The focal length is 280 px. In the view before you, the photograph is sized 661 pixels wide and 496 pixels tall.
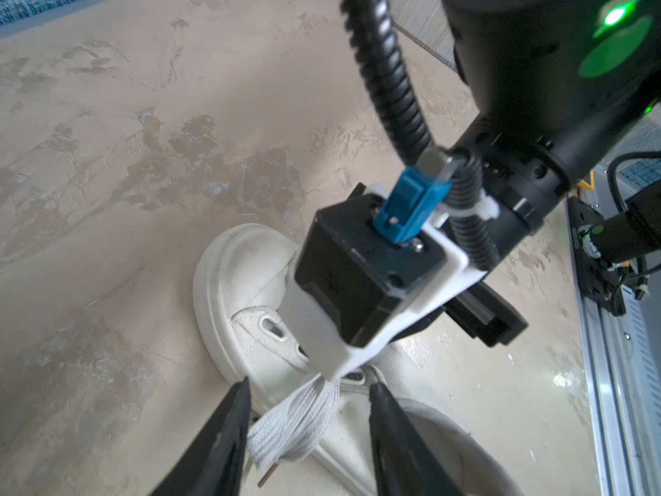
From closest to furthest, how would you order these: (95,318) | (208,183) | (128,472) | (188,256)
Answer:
(128,472) → (95,318) → (188,256) → (208,183)

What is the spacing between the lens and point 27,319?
166 millimetres

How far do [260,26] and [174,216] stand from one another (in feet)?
1.08

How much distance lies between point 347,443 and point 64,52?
413mm

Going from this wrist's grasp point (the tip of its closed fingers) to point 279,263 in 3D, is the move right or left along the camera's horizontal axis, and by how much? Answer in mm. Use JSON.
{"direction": "left", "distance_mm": 30}

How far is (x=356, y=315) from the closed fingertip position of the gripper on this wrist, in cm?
4.2

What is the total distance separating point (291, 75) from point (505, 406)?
1.449 feet

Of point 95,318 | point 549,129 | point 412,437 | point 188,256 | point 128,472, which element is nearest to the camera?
point 412,437

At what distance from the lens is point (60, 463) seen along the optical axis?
0.15 meters

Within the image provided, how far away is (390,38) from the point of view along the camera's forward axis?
0.06 m

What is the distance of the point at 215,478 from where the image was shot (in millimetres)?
64

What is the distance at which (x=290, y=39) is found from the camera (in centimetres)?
41.1

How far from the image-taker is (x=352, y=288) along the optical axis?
2.78 inches

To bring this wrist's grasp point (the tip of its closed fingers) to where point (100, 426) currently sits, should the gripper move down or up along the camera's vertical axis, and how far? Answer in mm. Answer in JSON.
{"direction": "down", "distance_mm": 55}

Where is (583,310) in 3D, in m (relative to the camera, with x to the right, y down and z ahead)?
(0.343, 0.079, 0.410)

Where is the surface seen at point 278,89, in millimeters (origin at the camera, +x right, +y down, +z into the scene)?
(-70, -194, 353)

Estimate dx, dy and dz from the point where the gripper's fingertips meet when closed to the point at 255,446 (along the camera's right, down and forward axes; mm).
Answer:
(-28, 41, 38)

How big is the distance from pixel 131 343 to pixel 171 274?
0.171 ft

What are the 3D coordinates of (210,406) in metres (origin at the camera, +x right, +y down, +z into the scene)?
(-0.084, 0.103, 0.190)

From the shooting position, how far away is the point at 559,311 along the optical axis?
38.9cm

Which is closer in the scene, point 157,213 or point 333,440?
point 333,440

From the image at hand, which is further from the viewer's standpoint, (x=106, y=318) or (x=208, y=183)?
(x=208, y=183)

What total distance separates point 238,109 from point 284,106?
62 millimetres

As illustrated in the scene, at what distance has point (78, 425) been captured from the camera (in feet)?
0.52

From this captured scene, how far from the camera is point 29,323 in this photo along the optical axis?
0.545ft

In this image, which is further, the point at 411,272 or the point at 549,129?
the point at 549,129

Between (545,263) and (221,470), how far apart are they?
0.49 metres
